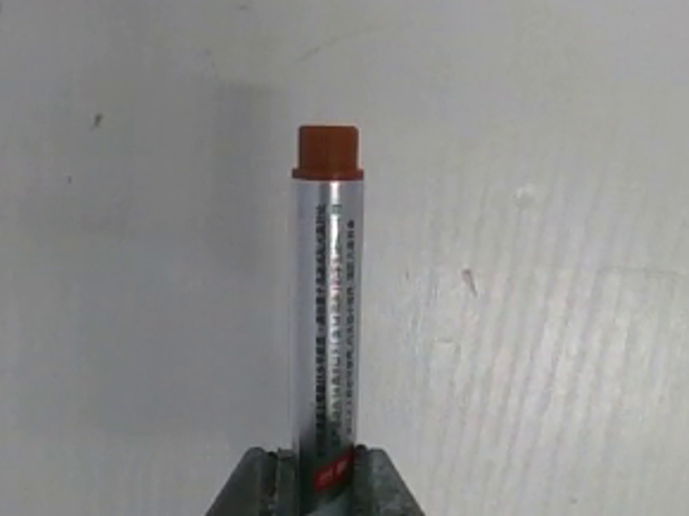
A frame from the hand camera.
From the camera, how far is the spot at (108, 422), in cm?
Somewhere near 17.7 cm.
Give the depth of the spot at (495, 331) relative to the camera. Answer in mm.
Looks like 180 mm.
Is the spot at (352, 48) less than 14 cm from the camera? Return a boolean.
False
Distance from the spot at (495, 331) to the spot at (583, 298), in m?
Looks like 0.018 m.
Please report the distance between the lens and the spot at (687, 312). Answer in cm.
Somewhere near 18.2 cm.
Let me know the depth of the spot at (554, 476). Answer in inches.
It's about 7.2 in away.
